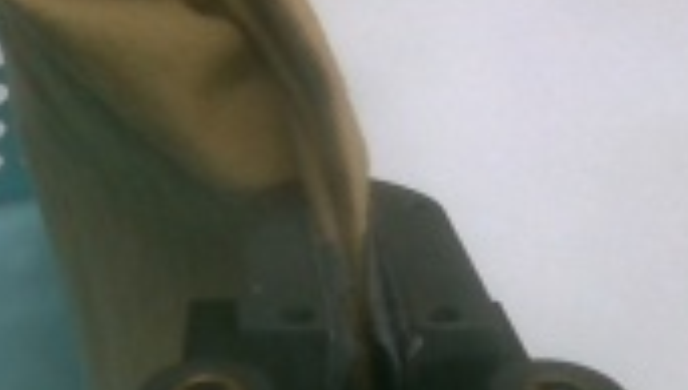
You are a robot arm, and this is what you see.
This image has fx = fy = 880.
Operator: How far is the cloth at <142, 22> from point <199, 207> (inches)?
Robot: 1.1 inches
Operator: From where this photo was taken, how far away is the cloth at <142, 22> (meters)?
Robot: 0.104 meters
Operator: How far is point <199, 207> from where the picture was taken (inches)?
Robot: 4.7 inches
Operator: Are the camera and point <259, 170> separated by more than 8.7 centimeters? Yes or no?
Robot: Yes
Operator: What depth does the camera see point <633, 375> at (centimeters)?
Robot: 36.2 centimeters
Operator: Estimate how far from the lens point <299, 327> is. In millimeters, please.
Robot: 79 millimeters
